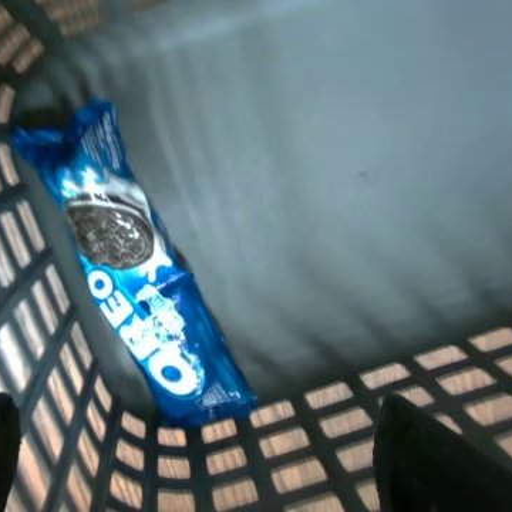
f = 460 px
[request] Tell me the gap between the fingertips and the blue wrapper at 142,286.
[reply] ~14 cm
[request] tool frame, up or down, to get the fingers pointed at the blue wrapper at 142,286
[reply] down
